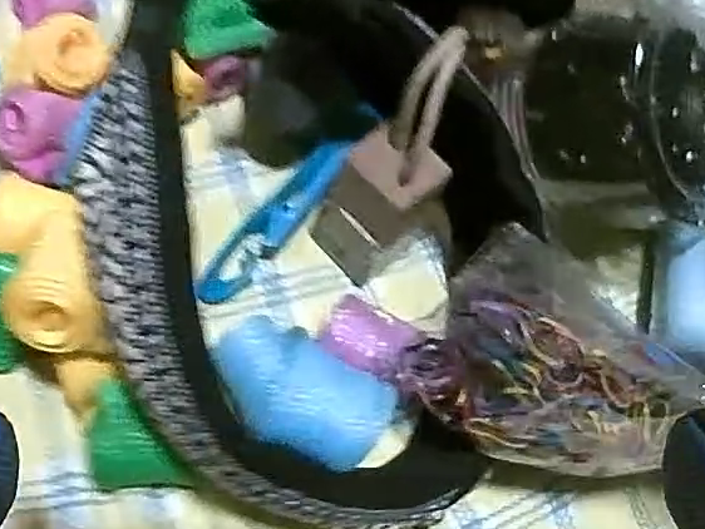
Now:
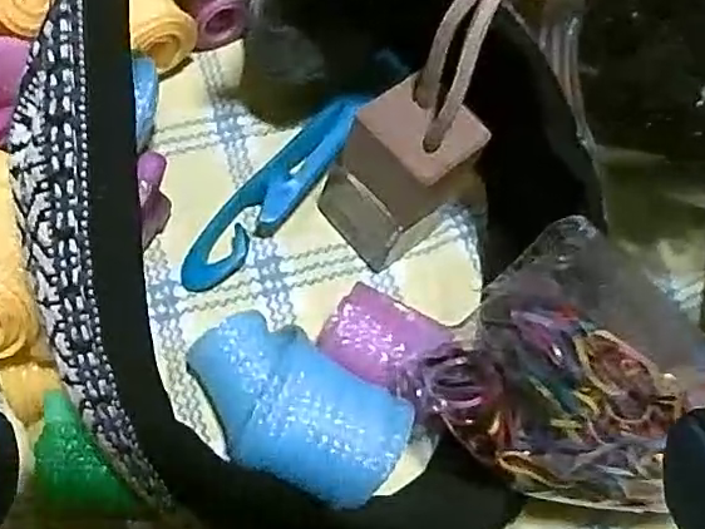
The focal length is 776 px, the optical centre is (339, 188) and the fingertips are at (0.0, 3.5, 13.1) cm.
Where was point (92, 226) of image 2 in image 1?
[160, 238]
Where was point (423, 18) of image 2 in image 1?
[395, 76]
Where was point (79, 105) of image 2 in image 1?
[146, 148]
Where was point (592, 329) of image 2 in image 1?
[535, 316]
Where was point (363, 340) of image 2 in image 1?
[352, 338]
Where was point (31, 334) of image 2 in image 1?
[95, 330]
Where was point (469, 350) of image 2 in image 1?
[439, 338]
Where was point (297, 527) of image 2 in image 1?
[306, 488]
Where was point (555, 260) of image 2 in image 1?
[501, 257]
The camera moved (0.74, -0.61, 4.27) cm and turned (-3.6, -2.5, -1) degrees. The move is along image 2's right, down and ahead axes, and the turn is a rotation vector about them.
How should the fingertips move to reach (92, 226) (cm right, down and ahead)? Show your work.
In image 1: (160, 238)
Lens distortion: small
Corrected for the turn = (160, 238) rotated by (3.6, 2.5, 1) degrees = (195, 186)
Disparity in x = 195 - 92 = 103 px
Pixels from centre = 195 - 339 = -144 px
Depth = (focal length × move right - pixels from centre × move ahead) / disparity = (776 × 0.74 - (-144) × 4.27) / 103 = (574.24 - (-614.88)) / 103 = 1189.12 / 103 = 11.5 cm
Right of the camera = (x - centre x) × depth / focal length = (92 - 339) × 11.5 / 776 = -3.7 cm
Down from the camera = (y - centre y) × depth / focal length = (226 - 188) × 11.5 / 776 = 0.6 cm
Offset = (right, down, depth) - fingertips = (-3.7, 0.6, 11.5) - (0.0, 3.5, 13.1) = (-3.7, -2.9, -1.6) cm
Between the fingers? no
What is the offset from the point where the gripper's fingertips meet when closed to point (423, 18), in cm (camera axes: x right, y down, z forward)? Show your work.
In image 1: (395, 76)
Lens distortion: small
Corrected for the turn = (395, 76) rotated by (3.6, 2.5, 1) degrees = (432, 26)
Disparity in x = 432 - 423 = 9 px, too small to triangulate
Depth by eye ≈ 17.0 cm
Right of the camera = (x - centre x) × depth / focal length = (423 - 339) × 17.0 / 776 = 1.8 cm
Down from the camera = (y - centre y) × depth / focal length = (18 - 188) × 17.0 / 776 = -3.7 cm
Offset = (right, down, depth) - fingertips = (1.8, -3.7, 17.0) - (0.0, 3.5, 13.1) = (1.8, -7.2, 3.9) cm
Between the fingers? no
